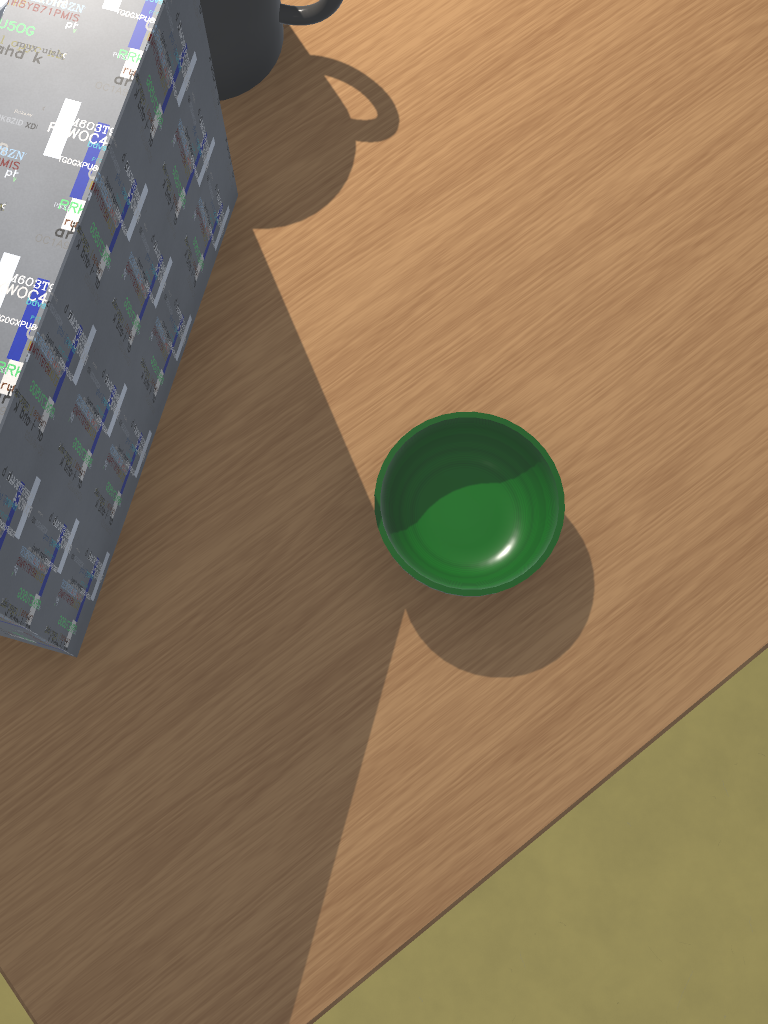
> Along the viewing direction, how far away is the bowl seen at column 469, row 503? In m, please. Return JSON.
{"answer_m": 0.604}
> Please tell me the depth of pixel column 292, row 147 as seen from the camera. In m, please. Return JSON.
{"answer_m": 0.658}
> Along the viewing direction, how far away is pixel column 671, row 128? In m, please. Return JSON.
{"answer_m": 0.666}
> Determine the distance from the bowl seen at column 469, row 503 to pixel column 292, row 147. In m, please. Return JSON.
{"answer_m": 0.225}
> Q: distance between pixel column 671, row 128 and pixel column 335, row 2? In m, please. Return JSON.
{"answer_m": 0.198}
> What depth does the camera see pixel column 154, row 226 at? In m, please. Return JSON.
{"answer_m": 0.519}
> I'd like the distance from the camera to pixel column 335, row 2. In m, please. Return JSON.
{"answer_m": 0.633}
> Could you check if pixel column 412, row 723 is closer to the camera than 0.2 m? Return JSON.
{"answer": false}
